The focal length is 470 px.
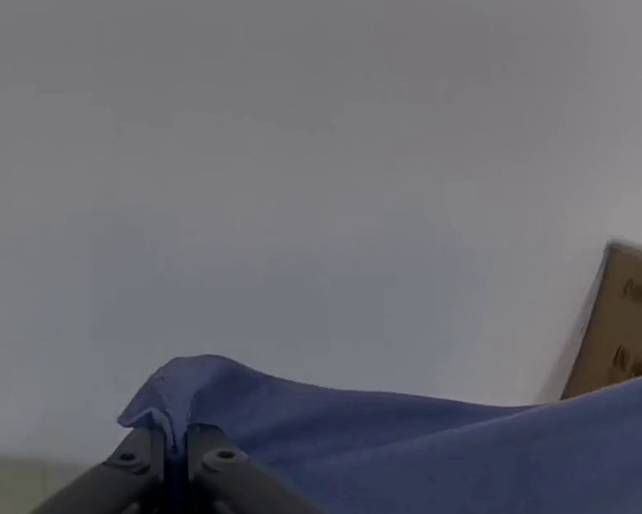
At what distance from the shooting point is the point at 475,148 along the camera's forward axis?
747mm

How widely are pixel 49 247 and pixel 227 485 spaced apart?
0.627 metres

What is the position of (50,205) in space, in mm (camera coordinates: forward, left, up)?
(571, 371, 71)

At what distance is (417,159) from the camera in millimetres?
720

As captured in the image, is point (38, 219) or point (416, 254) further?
point (416, 254)

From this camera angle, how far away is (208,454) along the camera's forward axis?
0.092 m

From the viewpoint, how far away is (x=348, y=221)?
0.713 metres

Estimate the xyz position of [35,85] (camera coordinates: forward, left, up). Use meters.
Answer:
(0.520, 0.371, 0.236)

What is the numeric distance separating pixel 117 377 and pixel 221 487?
0.681 m

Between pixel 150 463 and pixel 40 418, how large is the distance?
29.31 inches

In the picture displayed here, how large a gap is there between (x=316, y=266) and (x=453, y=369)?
0.356 m

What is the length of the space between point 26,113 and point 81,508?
2.055 ft

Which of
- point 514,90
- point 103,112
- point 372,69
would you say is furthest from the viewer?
point 514,90

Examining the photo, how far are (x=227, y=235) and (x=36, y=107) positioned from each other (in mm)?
327

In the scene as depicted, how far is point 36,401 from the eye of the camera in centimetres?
64.6

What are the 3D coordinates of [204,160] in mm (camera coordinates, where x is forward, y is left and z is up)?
(623, 156, 133)

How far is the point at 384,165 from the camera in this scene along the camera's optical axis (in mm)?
706

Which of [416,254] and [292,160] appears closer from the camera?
[292,160]

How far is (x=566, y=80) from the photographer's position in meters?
0.773

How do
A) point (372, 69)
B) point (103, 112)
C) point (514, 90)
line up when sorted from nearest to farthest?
point (103, 112) → point (372, 69) → point (514, 90)

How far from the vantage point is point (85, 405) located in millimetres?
673

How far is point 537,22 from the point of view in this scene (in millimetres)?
725

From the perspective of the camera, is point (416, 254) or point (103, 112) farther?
point (416, 254)
